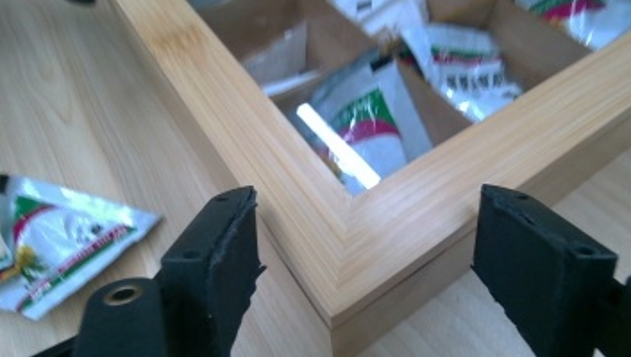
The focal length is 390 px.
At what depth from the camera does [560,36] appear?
16.0cm

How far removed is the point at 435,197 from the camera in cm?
10.8

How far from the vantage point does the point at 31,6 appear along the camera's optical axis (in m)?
0.332

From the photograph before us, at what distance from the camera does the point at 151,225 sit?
0.203 metres

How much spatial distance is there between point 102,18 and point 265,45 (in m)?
0.187

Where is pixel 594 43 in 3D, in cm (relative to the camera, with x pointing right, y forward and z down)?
(13.6, 18.2, -6.6)

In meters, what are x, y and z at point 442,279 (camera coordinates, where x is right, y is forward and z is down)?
(0.050, 0.150, 0.040)

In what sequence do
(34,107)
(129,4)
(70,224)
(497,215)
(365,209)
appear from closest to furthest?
(497,215) < (365,209) < (129,4) < (70,224) < (34,107)

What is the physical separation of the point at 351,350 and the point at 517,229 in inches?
3.70

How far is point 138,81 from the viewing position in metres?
0.271

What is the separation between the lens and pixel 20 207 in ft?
0.658

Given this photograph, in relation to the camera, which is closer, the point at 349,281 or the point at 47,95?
the point at 349,281

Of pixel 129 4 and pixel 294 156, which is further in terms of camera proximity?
pixel 129 4

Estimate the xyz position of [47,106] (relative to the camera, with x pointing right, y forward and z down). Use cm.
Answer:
(-17.6, 26.3, -4.8)

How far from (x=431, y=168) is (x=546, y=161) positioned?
3.6 cm

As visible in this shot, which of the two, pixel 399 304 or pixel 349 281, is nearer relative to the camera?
pixel 349 281

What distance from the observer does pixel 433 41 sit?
160 millimetres

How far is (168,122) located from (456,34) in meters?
0.175

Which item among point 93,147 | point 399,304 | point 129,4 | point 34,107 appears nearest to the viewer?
point 399,304

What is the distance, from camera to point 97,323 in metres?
0.057

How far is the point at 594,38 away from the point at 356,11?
11.7 centimetres

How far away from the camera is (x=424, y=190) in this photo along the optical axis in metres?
0.111
